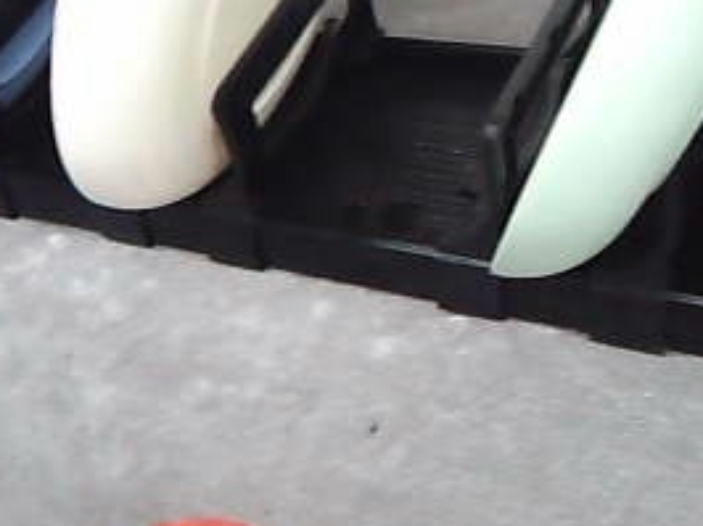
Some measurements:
Query: I want to know how far point 477,358 is from the camera.
Result: About 38.2 cm
Query: Point 83,522 is how far from the camera?
Result: About 37.2 cm
Query: What depth would a depth sensor at the camera report for point 56,46?
Result: About 34.0 cm
Query: From the viewpoint of this shot, is point 397,196 under 20 cm away?
Result: No
Query: What is the depth value of point 524,347?
Result: About 38.1 cm
Query: How far is point 56,46 to point 397,196?
Result: About 14.1 cm
Query: Could you work out the distance between point 141,162 and point 524,347?
Result: About 13.3 cm
Query: Which one's nearer, point 384,85 or point 141,162?
Result: Point 141,162
